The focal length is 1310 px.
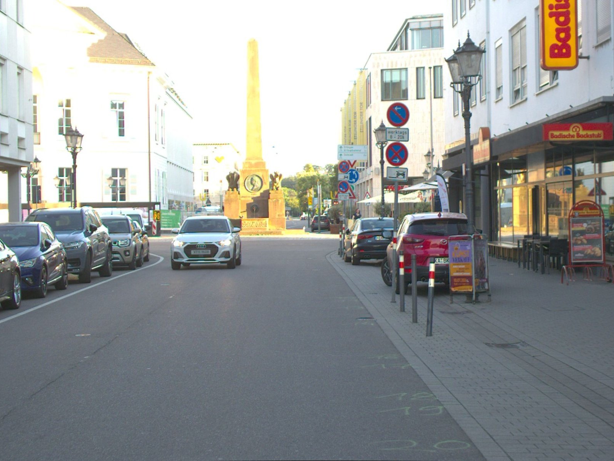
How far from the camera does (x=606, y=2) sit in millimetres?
28168

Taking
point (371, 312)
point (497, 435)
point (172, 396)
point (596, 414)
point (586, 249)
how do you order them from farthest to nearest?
point (586, 249), point (371, 312), point (172, 396), point (596, 414), point (497, 435)

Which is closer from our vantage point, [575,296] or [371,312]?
[371,312]

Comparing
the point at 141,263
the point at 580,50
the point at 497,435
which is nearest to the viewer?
the point at 497,435

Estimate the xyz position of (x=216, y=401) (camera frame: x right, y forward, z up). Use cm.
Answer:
(-75, 1087, -140)

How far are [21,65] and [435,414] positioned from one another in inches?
1671

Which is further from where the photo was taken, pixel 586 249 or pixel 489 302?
pixel 586 249

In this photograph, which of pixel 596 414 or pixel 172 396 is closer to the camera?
pixel 596 414

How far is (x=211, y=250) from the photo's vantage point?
118 feet

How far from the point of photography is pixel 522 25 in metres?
39.3

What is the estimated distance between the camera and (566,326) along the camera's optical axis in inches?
708

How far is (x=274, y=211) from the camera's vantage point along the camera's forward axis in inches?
3072

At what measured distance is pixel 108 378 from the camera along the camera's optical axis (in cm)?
1249

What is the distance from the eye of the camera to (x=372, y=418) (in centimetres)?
1000

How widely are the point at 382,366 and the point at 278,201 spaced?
2556 inches

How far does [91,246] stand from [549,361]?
17.0 meters

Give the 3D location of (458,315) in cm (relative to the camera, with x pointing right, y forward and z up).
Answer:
(232, 2019, -131)

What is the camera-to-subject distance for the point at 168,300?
75.2 feet

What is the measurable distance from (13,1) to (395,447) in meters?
44.0

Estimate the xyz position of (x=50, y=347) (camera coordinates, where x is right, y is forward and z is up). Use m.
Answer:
(-3.01, 15.44, -1.37)

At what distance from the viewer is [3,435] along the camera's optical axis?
918 centimetres

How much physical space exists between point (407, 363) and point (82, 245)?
1698 centimetres

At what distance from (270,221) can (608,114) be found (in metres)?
51.6
